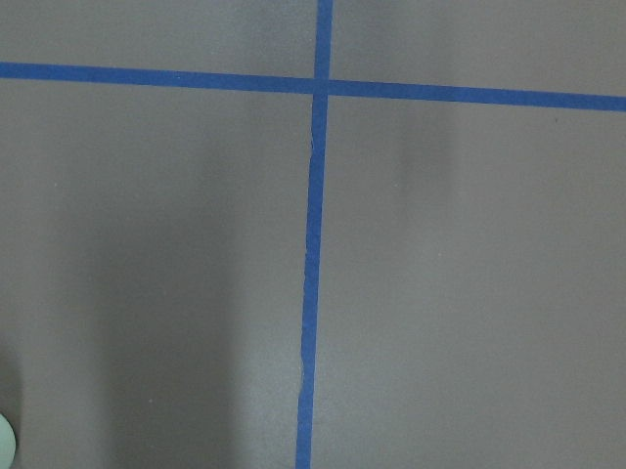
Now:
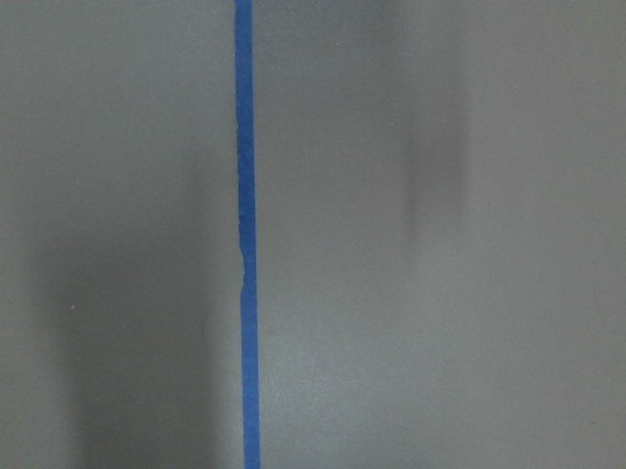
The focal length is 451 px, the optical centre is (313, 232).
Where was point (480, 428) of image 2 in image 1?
out of view
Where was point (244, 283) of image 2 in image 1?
[301, 385]
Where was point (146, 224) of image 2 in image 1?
[219, 329]
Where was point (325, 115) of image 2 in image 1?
[380, 243]
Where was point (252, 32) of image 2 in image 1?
[323, 171]
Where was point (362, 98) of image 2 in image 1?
[413, 229]
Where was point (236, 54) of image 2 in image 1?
[307, 188]
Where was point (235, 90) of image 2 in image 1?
[305, 218]
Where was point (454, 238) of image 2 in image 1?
[487, 353]
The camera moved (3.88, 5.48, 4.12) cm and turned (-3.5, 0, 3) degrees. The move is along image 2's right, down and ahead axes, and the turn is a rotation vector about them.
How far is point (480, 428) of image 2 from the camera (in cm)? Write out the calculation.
Match in image 1: out of view, so can't triangulate
Depth ~ 29.1 cm
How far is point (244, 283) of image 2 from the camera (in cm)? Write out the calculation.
Match in image 1: (301, 385)
Lens distortion: small
Corrected for the turn = (301, 385) rotated by (3.5, 0, -3) degrees = (308, 355)
Parallax in y = 355 - 283 = 72 px
Pixels from centre = 355 - 232 = 123 px
Depth = (focal length * move down - pixels from centre * move ahead) / parallax = (451 * 5.48 - 123 * 4.12) / 72 = (2471.48 - 506.76) / 72 = 1964.72 / 72 = 27.3 cm
